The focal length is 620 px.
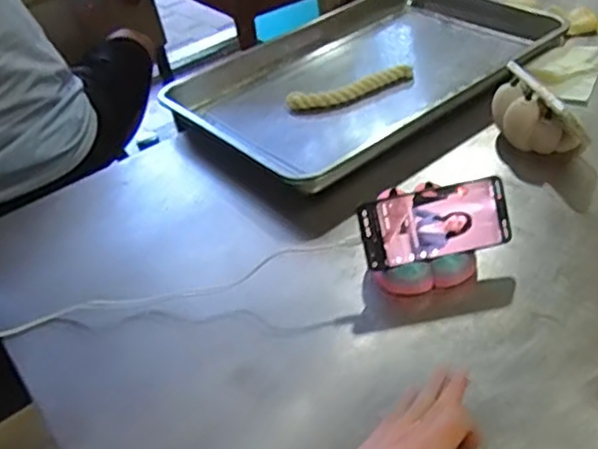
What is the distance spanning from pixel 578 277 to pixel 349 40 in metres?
0.713

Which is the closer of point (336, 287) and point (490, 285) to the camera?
point (490, 285)

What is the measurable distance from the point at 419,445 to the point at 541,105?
19.77 inches

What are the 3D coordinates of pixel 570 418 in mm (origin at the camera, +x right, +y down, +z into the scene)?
(237, 170, 519)

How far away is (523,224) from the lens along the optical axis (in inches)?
28.18

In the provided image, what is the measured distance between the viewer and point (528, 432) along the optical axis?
1.688 ft

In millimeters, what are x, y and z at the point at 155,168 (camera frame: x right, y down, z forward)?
(-212, -83, 953)

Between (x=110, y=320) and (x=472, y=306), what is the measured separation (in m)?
0.401

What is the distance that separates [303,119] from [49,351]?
20.45 inches

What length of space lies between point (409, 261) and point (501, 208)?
0.379 feet

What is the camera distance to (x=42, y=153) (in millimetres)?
1183

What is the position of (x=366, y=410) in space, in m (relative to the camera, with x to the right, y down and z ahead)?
(0.064, 0.177, 0.586)

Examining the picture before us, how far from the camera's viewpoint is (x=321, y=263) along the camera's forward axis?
2.369 ft

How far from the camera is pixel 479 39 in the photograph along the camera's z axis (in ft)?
3.595

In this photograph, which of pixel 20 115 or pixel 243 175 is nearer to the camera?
pixel 243 175

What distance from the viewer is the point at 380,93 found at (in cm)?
101.9

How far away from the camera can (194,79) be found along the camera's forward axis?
3.611 ft

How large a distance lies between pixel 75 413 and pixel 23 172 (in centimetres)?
67.2

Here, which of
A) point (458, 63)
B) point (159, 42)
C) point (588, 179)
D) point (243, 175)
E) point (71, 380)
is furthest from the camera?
point (159, 42)

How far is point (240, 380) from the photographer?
628 mm

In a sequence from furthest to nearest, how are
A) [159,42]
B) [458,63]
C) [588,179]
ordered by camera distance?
[159,42], [458,63], [588,179]

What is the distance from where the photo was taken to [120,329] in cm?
70.2

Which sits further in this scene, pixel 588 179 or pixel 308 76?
pixel 308 76
